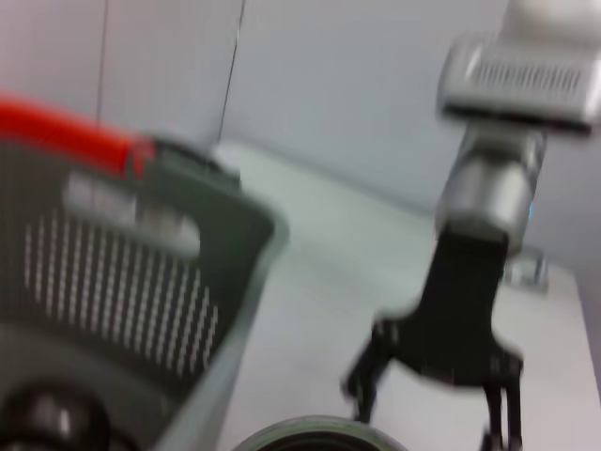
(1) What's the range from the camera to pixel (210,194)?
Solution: 38.6 centimetres
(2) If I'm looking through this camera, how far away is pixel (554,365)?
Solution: 64.4 centimetres
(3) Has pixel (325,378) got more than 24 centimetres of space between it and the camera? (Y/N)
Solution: Y
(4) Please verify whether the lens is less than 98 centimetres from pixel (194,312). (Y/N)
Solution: Y
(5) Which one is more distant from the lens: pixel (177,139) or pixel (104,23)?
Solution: pixel (177,139)
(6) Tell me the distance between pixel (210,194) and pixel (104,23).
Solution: 27.0 centimetres
